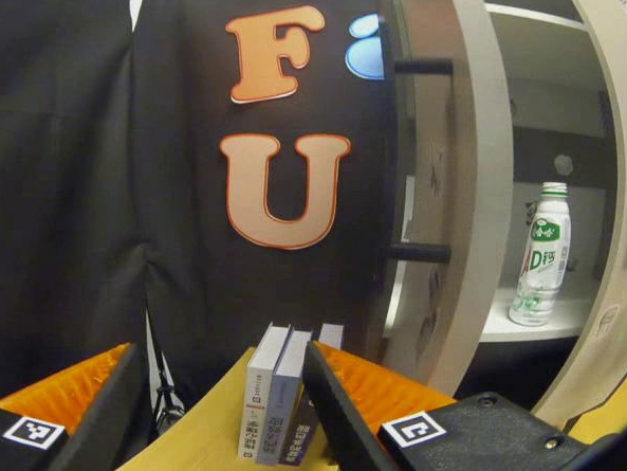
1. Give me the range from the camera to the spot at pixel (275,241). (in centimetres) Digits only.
79.5
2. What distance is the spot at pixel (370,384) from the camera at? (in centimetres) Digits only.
11.9
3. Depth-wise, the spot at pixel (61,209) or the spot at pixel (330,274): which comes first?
spot at pixel (61,209)
